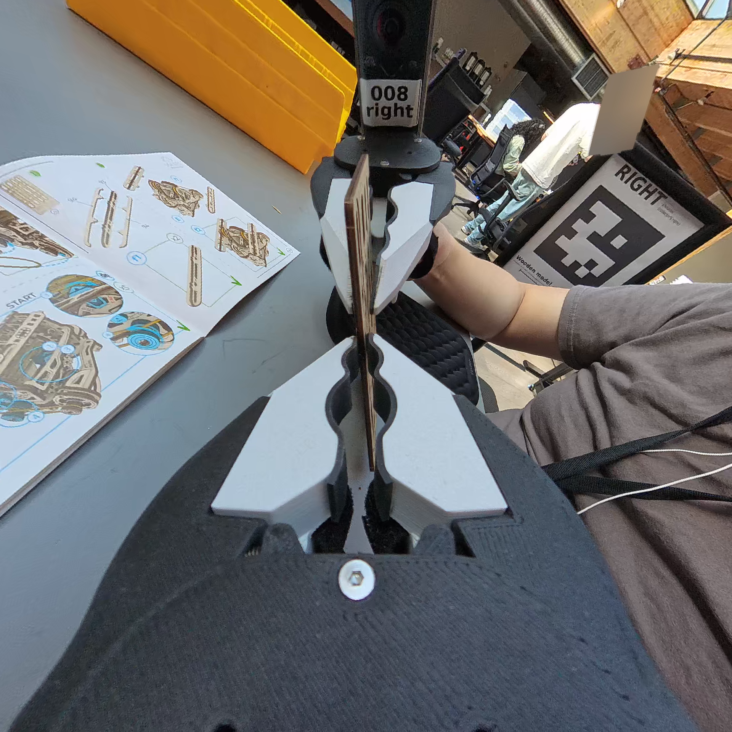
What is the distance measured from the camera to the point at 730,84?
12.919 ft

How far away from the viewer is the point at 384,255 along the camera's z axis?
0.504 feet

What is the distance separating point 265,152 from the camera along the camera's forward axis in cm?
38.1

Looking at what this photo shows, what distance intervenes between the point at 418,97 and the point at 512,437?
342mm

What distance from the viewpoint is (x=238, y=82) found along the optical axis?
33.9 centimetres

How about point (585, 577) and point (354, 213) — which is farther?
point (354, 213)

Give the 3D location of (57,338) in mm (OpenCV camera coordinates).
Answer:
(-146, -13, 145)

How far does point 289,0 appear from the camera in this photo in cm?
117.1

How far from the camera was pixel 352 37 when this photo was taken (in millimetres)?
1202

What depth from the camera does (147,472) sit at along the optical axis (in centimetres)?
14.4

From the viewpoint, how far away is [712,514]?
0.236 metres

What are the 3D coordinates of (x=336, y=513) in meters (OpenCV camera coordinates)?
(-0.007, 0.037, 0.076)

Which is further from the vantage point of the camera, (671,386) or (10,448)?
(671,386)

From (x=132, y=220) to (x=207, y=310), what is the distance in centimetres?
7.8

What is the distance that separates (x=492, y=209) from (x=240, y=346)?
10.914ft

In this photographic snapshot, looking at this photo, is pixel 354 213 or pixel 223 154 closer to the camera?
pixel 354 213

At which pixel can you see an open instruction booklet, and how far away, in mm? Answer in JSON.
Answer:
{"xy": [119, 277], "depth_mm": 185}

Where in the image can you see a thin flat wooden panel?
[362, 257]

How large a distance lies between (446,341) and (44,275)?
31.6 cm
